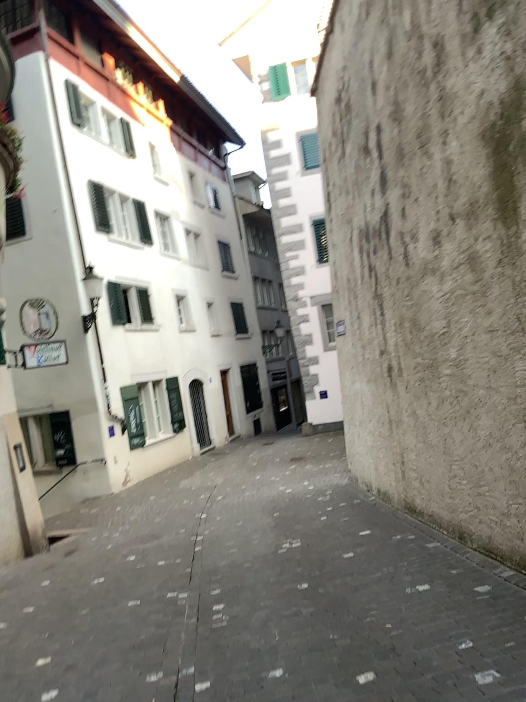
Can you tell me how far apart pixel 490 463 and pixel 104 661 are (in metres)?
2.94

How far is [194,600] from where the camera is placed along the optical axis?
452 cm

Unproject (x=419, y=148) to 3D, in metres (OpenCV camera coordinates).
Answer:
(1.34, -1.66, 4.95)

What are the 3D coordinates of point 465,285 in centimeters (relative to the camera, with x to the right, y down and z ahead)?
(146, -42, 418)

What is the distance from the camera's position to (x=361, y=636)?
332 cm

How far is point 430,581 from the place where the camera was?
4000 millimetres

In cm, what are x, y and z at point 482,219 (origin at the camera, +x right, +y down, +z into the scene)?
(146, -82, 388)

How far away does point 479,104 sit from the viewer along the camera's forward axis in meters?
3.76

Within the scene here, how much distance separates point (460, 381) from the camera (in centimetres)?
443

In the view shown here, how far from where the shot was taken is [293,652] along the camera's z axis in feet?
10.7

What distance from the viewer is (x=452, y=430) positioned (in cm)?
464

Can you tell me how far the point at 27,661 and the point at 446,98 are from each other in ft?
15.8

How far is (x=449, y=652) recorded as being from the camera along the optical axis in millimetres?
2891

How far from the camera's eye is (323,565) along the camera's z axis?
4844 millimetres
